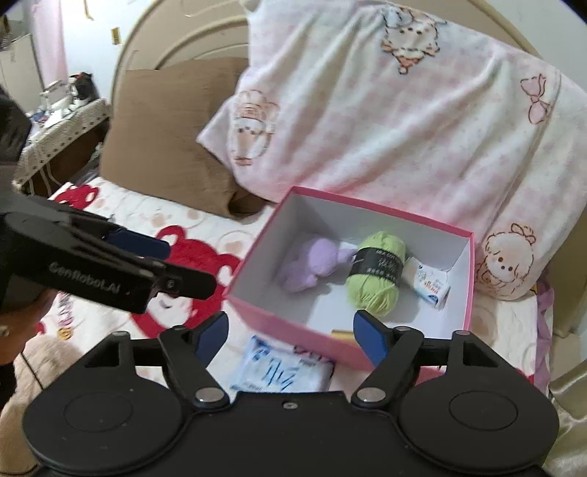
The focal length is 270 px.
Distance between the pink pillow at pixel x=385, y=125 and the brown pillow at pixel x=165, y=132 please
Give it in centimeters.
46.4 centimeters
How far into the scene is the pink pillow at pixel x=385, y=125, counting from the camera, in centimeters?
33.2 centimeters
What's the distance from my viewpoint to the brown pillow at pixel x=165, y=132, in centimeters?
52.3 centimeters
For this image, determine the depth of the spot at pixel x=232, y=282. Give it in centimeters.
32.0 centimeters
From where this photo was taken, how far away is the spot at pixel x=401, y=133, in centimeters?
32.3 centimeters
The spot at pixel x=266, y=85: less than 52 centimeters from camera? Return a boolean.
True
